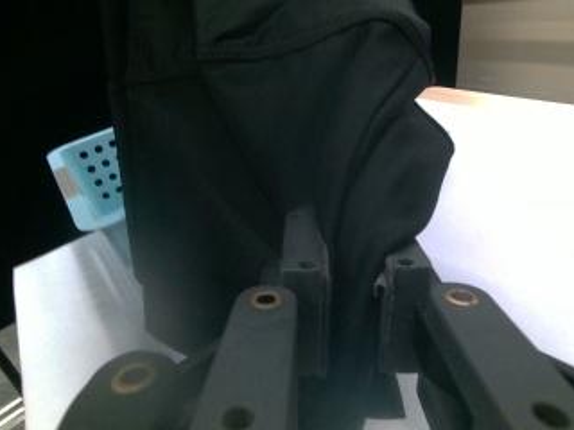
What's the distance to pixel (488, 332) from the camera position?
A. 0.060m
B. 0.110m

A

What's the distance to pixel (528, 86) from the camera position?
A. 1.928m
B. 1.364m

B

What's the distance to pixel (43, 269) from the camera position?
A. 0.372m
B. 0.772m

A

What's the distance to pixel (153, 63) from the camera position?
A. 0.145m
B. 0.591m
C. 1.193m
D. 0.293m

A

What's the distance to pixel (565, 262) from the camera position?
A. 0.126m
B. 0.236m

B

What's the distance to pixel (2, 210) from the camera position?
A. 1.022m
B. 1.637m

A

